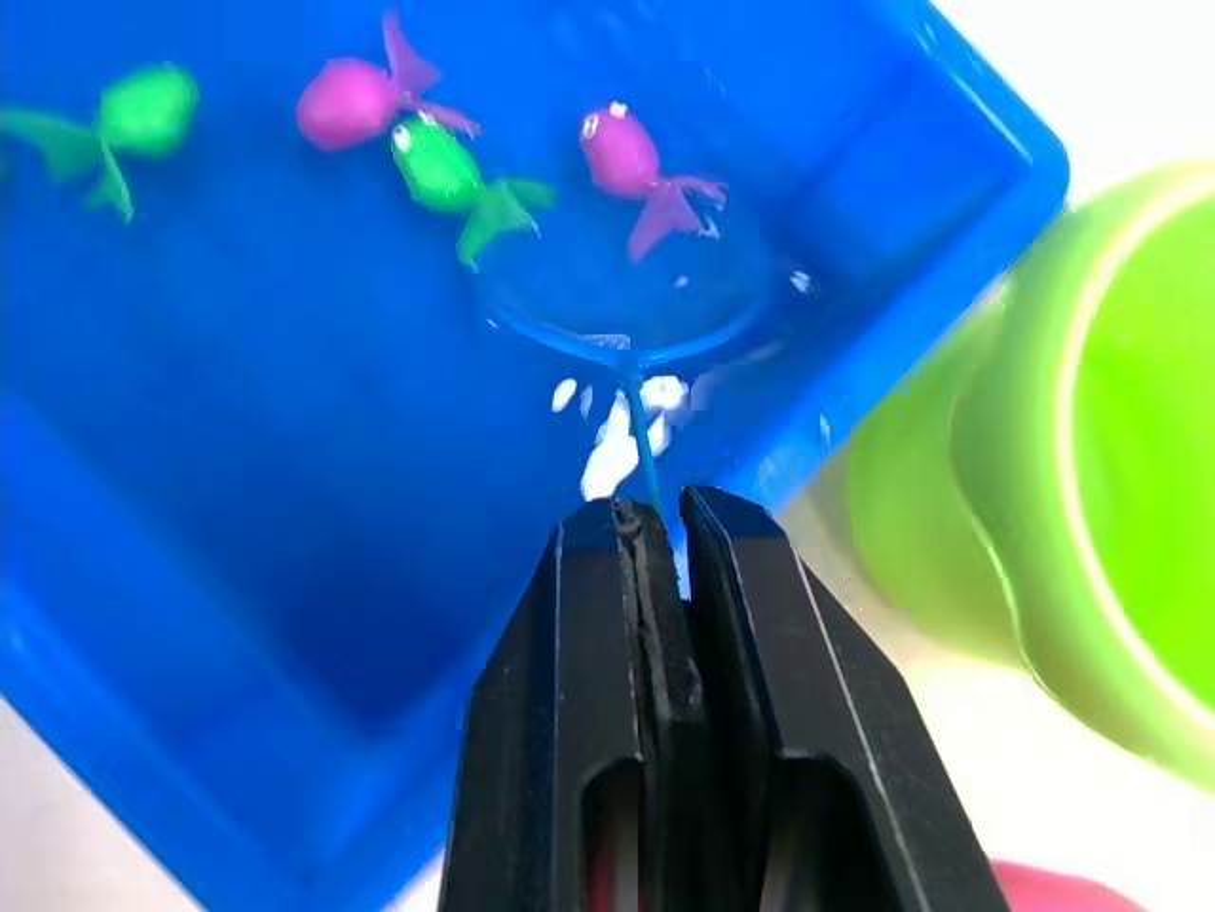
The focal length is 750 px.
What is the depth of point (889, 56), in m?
0.15
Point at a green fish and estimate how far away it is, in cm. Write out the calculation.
Pixel: (441, 171)
Edge pixels: (395, 161), (517, 231)
Size in the image = √((517 - 395)² + (231 - 161)²) = 141 px
Real size ≈ 3.3 cm
Distance from the camera = focal length × real size / size in the image = 750 × 3.3 / 141 = 17.6 cm
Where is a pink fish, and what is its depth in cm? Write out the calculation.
Pixel: (348, 105)
Edge pixels: (328, 151), (437, 68)
Size in the image = √((437 - 328)² + (151 - 68)²) = 137 px
Real size ≈ 3.5 cm
Distance from the camera = focal length × real size / size in the image = 750 × 3.5 / 137 = 19.2 cm
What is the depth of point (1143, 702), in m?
0.11
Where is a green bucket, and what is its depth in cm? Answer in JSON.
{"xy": [1031, 483], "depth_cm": 11.3}
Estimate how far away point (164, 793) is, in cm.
9.7
